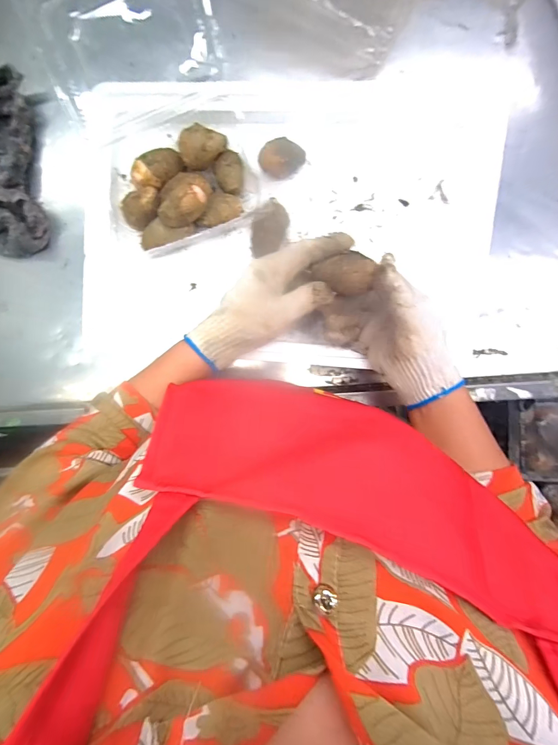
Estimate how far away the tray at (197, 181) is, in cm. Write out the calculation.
Opposite edges: (120, 215), (245, 161)
True size ≈ 15.2 cm
Size in the image = sqrt((245 - 120)^2 + (215 - 161)^2) = 136 px
Focal length ≈ 360 px
Distance from the camera = focal length * true size / size in the image = 360 * 15.2 / 136 = 40.2 cm
